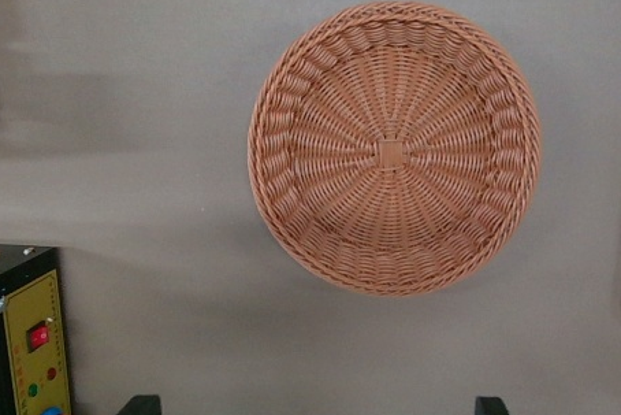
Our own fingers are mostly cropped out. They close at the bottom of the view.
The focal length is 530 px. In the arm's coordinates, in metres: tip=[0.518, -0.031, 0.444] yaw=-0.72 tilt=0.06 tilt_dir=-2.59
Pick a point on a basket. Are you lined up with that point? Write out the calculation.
Basket: at (393, 148)
Where the gripper would land: (354, 196)
Gap right in the picture: about 0.042 m
Gap up in the picture: about 0.053 m
Picture right, in the arm's axes = (cos(yaw), sin(yaw)) = (cos(-0.72), sin(-0.72)) = (0.752, -0.659)
Picture up, in the arm's axes = (-sin(yaw), cos(yaw)) = (0.659, 0.752)
Move = gap right * picture right + gap up * picture up = 0.042 * (0.752, -0.659) + 0.053 * (0.659, 0.752) = (0.067, 0.012) m
Goal = tip + move = (0.518, -0.031) + (0.067, 0.012) = (0.585, -0.019) m
Length of the move = sqrt(0.067^2 + 0.012^2) = 0.068 m
Lined up (within 0.02 m)? 0.068 >= 0.02, so no
